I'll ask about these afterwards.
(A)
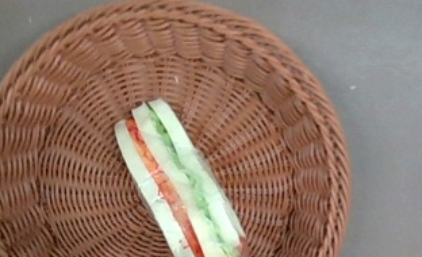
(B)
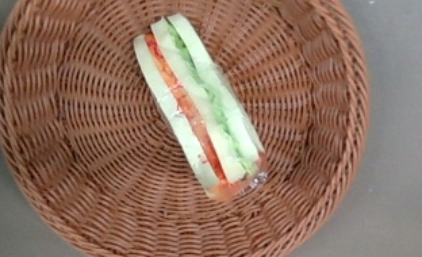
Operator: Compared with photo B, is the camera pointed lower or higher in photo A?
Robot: Higher
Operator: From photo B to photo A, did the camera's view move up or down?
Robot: Up
